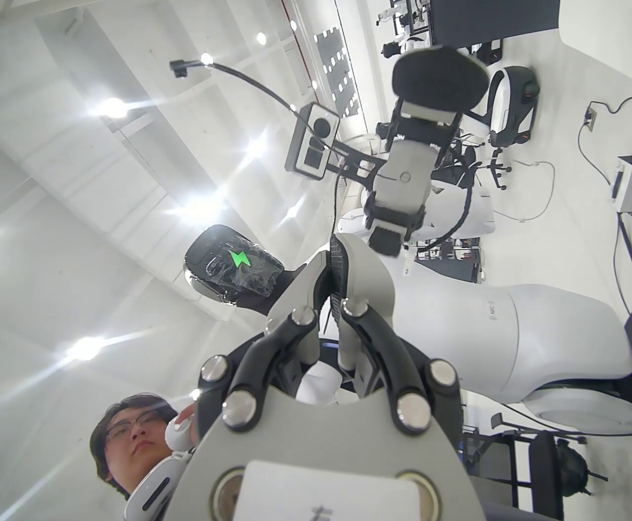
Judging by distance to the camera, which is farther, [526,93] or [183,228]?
[183,228]

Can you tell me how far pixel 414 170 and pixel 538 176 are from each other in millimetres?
2619

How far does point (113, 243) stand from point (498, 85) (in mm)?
4650

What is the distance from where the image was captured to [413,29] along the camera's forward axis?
263.0 centimetres

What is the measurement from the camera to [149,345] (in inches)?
131.65

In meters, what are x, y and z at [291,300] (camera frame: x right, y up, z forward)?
(-0.012, -0.022, 0.097)

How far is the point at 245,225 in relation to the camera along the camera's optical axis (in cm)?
415.2

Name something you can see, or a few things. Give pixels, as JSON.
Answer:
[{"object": "zip tie", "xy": [275, 95]}]

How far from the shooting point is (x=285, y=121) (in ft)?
15.91

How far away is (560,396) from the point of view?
36.1cm

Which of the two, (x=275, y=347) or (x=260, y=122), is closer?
(x=275, y=347)

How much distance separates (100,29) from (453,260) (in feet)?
17.97

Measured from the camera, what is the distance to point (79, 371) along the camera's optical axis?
2.66 meters

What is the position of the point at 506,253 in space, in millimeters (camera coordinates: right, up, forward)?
(2109, -74, 2633)

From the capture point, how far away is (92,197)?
107.72 inches

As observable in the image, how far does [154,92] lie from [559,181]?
4608 mm

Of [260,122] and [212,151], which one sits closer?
[212,151]

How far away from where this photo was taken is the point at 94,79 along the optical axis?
273.6cm
